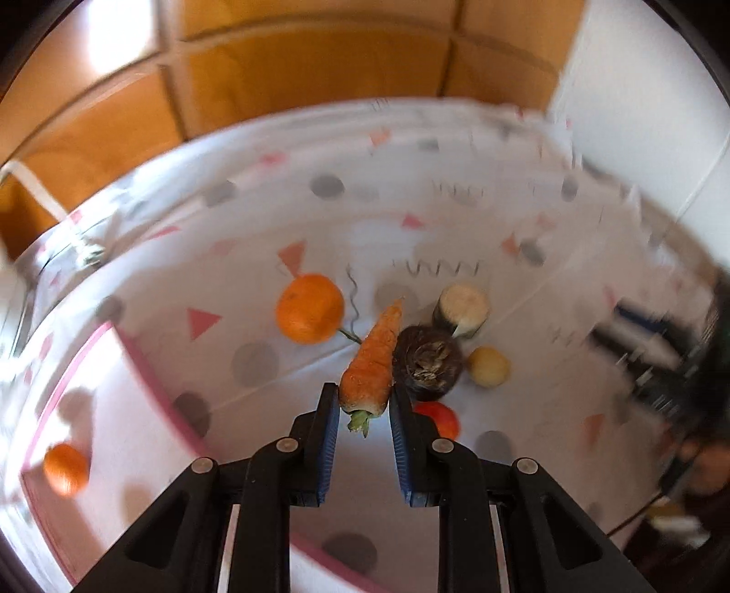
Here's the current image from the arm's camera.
The z-distance from the camera to the spot at 334,360 is 7 inches.
Along the optical axis, the spot at 541,289 is offset behind the spot at 367,472 by 3 inches.
The spot at 351,536 lies at a distance from the spot at 541,289 of about 9 inches.
The spot at 351,536 is at a depth of 5 inches.
By my estimate, the spot at 272,153 is 10 inches from the camera.
Along the camera's viewing axis, the spot at 374,450 is 6 inches out.
